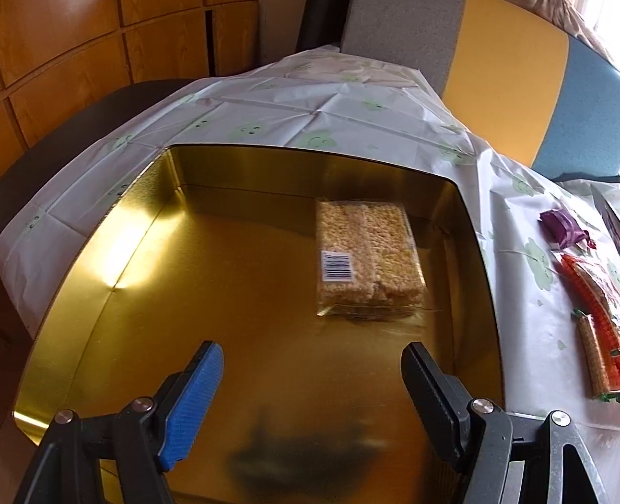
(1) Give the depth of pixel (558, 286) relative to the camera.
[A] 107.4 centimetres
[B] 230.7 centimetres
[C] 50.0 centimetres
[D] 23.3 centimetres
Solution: D
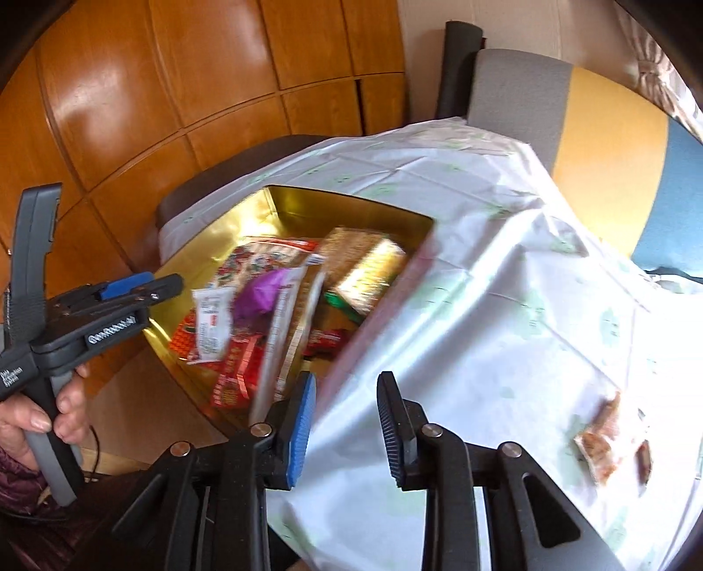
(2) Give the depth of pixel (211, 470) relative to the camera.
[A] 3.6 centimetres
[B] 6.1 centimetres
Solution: B
